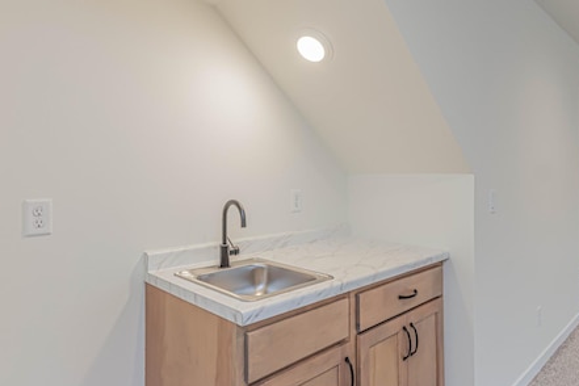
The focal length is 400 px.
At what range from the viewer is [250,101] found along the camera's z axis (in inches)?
76.5

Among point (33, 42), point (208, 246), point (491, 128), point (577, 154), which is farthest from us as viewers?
point (577, 154)

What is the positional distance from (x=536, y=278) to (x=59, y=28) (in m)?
2.96

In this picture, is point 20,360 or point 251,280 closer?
point 20,360

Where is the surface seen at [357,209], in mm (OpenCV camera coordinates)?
(407, 95, 2435)

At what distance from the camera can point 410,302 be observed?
1824mm

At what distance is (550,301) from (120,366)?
282 cm

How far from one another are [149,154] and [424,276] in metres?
1.36

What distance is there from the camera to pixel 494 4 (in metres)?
2.19

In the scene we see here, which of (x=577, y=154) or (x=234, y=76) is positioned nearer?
(x=234, y=76)

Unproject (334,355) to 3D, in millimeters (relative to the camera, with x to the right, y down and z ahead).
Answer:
(156, 575, 1462)

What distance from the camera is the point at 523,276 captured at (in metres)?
2.49

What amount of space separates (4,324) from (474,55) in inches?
89.7

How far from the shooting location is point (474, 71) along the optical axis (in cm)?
203

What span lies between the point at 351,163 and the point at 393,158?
11.6 inches

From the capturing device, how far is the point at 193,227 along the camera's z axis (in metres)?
1.74

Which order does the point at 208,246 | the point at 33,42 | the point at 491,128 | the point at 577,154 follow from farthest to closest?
the point at 577,154 → the point at 491,128 → the point at 208,246 → the point at 33,42

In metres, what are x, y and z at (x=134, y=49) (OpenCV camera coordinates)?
(-0.61, -0.57, 1.53)

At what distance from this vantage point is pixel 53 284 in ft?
4.42

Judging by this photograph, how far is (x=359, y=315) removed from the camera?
1.56 metres

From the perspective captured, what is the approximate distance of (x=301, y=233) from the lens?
219cm

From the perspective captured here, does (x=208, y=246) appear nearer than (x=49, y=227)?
No

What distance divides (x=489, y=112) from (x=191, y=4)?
160cm
